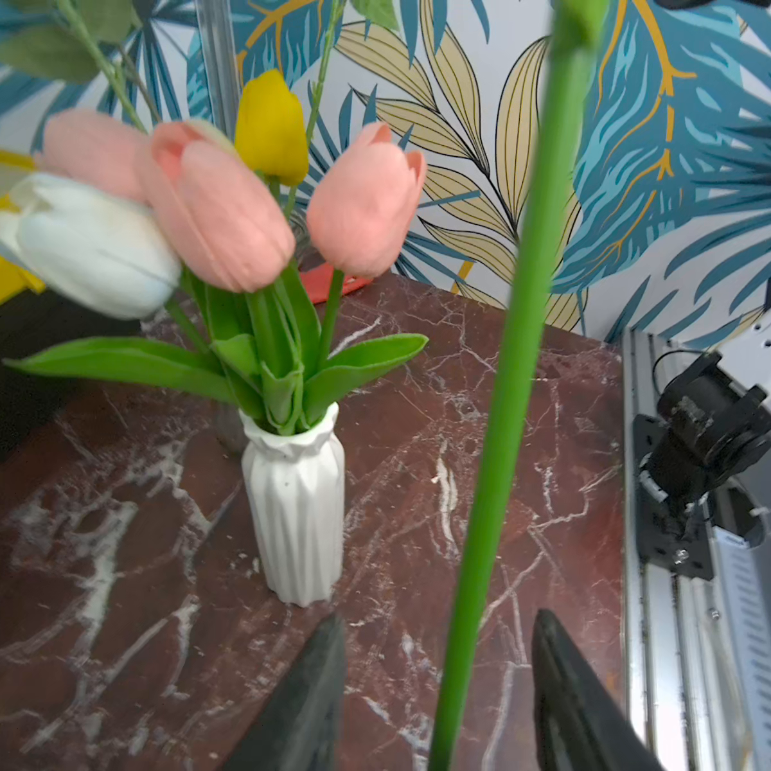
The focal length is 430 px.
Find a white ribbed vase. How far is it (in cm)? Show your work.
Location: (296, 506)
Edges: (251, 513), (344, 502)
Span in pixels = √((344 − 251)² + (513 − 502)²) = 94 px
Physical span ≈ 5.7 cm
Depth = focal length × physical span ÷ span in pixels = 430 × 5.7 ÷ 94 = 26.1 cm
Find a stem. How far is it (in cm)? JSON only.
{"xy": [514, 334], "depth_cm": 5.9}
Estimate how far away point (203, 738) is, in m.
0.279
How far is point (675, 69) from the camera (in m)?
0.529
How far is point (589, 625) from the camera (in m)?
0.371
